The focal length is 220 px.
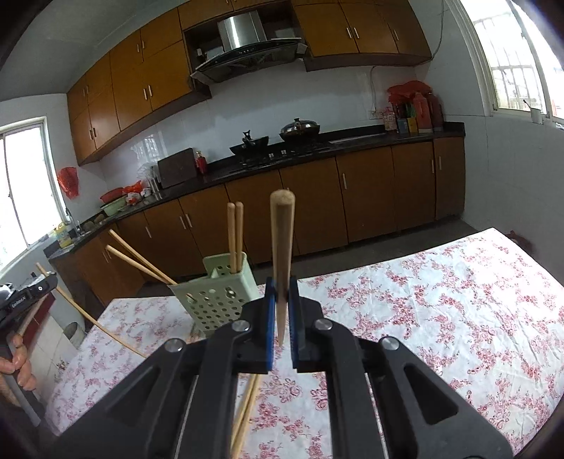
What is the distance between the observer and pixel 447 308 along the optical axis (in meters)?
0.283

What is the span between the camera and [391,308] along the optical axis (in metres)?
0.336

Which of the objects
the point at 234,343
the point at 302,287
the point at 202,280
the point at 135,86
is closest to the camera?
the point at 234,343

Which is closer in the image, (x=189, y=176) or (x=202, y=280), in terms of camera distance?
(x=202, y=280)

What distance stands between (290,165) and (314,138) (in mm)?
385

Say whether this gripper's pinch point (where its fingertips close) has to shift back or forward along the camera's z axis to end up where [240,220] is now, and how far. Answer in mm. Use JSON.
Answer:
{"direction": "forward", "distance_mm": 107}

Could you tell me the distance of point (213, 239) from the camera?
1.615 m

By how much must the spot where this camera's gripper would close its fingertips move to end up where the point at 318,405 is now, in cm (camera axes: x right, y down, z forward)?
(4.9, 19.8, 8.9)

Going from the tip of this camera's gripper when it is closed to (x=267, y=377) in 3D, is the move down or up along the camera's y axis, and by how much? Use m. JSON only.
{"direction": "down", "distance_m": 0.189}

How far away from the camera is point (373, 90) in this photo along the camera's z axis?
1.595 meters

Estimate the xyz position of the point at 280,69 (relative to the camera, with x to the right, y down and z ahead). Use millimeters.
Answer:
(-10, -1451, 1560)

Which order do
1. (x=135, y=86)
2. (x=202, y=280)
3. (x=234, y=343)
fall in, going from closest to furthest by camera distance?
(x=234, y=343) → (x=202, y=280) → (x=135, y=86)

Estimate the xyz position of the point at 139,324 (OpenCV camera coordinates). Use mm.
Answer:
(-365, 243, 433)

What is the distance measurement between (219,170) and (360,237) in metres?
1.295

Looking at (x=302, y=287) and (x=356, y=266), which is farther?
(x=356, y=266)

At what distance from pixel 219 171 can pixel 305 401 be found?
5.866 feet

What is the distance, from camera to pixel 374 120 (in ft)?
5.638

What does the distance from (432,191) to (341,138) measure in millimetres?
929

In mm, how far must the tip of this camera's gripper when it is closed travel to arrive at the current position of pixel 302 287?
344

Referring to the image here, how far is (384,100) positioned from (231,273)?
83.84 inches

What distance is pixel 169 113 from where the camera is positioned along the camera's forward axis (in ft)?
5.350

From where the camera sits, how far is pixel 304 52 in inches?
51.67

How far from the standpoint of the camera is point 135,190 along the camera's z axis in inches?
75.67

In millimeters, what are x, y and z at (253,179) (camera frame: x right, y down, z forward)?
(-182, -338, 1420)

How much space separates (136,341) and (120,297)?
5.049 feet

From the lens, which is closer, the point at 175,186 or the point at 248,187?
the point at 248,187

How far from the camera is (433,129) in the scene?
1368mm
